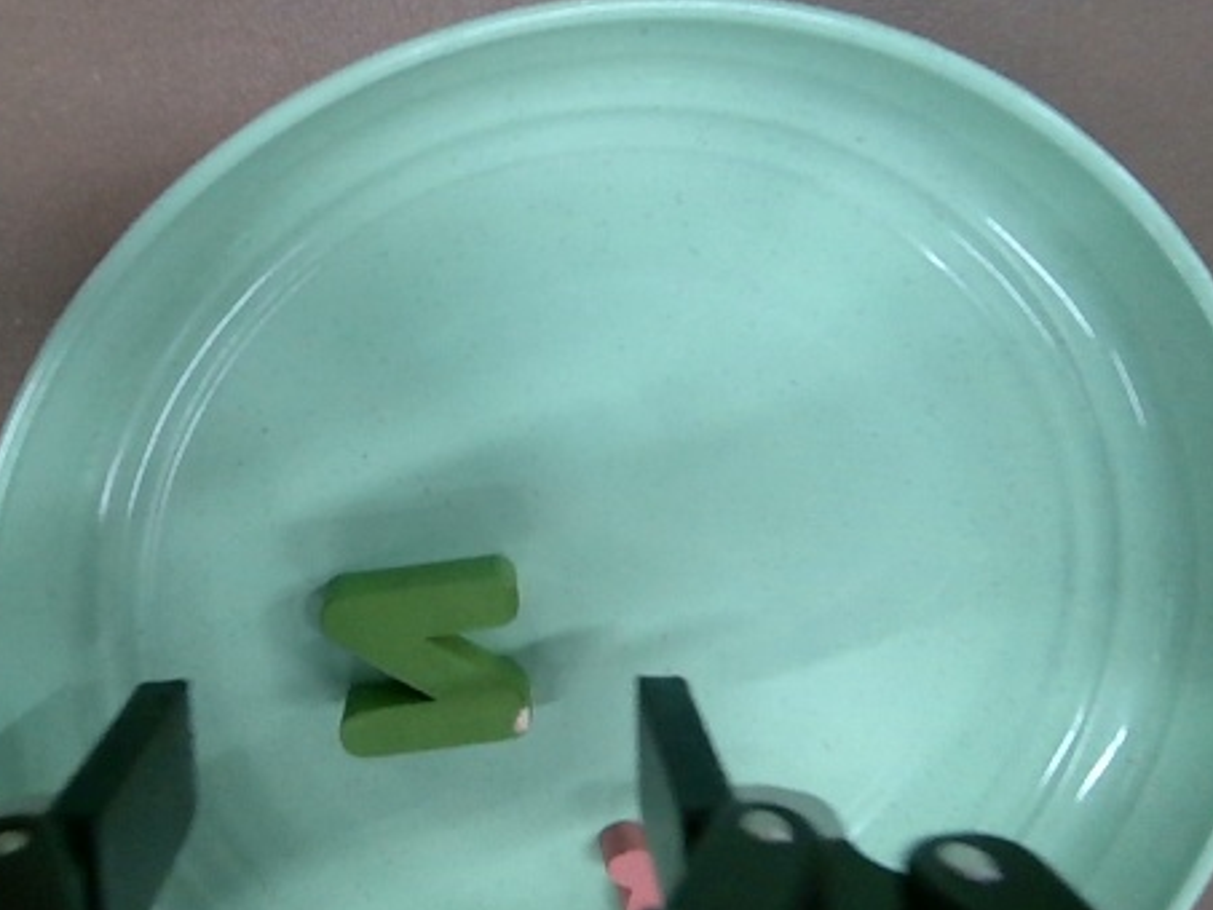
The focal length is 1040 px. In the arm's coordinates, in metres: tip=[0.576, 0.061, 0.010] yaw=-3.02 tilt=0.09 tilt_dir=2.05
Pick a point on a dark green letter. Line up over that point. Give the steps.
Dark green letter: at (429, 657)
Spot straight below the gripper: (412, 703)
Error right in the image: about 0.003 m
Error up in the image: about 0.008 m
Image right, in the arm's axes = (cos(yaw), sin(yaw)) = (cos(-3.02), sin(-3.02)) = (-0.993, -0.121)
Image up, in the arm's axes = (-sin(yaw), cos(yaw)) = (0.121, -0.993)
Move = error right * image right + error up * image up = 0.003 * (-0.993, -0.121) + 0.008 * (0.121, -0.993) = (-0.002, -0.008) m
Target = tip + move = (0.576, 0.061) + (-0.002, -0.008) = (0.574, 0.053) m
Length of the move = sqrt((-0.002)^2 + (-0.008)^2) = 0.008 m
Lined up before moving (within 0.02 m)? 0.008 < 0.02, so yes
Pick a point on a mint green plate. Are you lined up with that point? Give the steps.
Mint green plate: at (1115, 368)
Spot straight below the gripper: (412, 703)
Error right in the image: about 0.109 m
Error up in the image: about 0.054 m
Image right, in the arm's axes = (cos(yaw), sin(yaw)) = (cos(-3.02), sin(-3.02)) = (-0.993, -0.121)
Image up, in the arm's axes = (-sin(yaw), cos(yaw)) = (0.121, -0.993)
Move = error right * image right + error up * image up = 0.109 * (-0.993, -0.121) + 0.054 * (0.121, -0.993) = (-0.102, -0.067) m
Target = tip + move = (0.576, 0.061) + (-0.102, -0.067) = (0.474, -0.006) m
Length of the move = sqrt((-0.102)^2 + (-0.067)^2) = 0.122 m
Lined up (within 0.02 m)? 0.122 >= 0.02, so no
